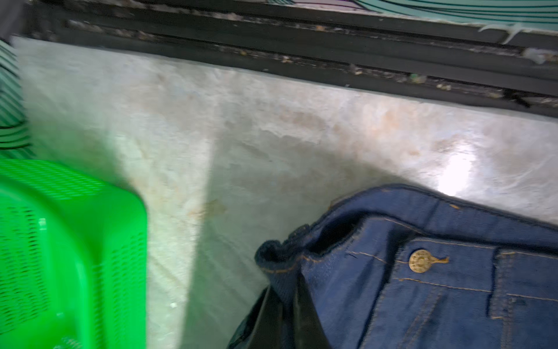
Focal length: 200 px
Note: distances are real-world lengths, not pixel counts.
Give an estimate of the distance between pixel (239, 128) and pixel (255, 288).
~18.5 cm
Estimate how far from the lens pixel (485, 129) is.
~15.3 cm
Find the depth of pixel (462, 225).
~16.5 cm
Judge whether pixel (239, 128) lies more than 12 cm away from the camera.
Yes
Has pixel (434, 334) got more than 12 cm of space between it and the camera?
Yes
